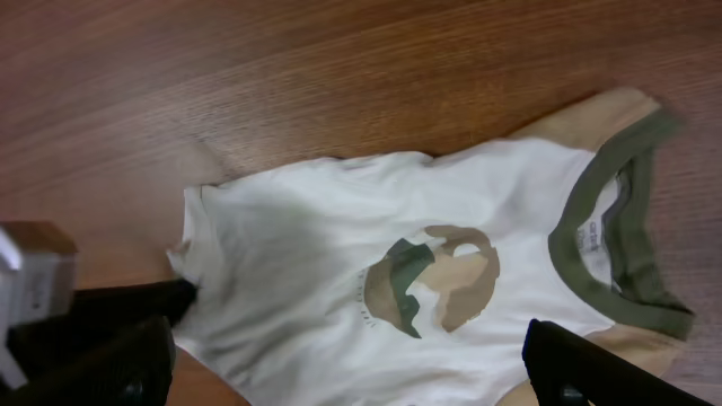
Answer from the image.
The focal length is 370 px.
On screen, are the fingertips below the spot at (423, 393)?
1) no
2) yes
1
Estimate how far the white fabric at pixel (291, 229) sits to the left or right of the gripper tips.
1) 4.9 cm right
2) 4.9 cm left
2
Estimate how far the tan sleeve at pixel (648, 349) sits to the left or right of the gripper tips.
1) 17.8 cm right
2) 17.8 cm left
1
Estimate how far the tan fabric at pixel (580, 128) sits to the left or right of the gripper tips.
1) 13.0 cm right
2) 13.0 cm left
1
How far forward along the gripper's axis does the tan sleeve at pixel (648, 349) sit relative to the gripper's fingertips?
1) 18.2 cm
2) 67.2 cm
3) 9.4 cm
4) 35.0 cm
3
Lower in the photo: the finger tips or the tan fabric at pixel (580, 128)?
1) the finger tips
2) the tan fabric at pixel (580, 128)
1
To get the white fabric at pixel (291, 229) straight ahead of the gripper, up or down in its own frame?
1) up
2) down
2
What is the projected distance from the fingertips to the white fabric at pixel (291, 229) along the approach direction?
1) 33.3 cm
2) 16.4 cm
2
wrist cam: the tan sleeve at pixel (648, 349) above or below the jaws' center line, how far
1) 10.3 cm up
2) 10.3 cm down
2
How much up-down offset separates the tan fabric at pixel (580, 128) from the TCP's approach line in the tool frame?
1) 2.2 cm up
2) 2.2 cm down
1
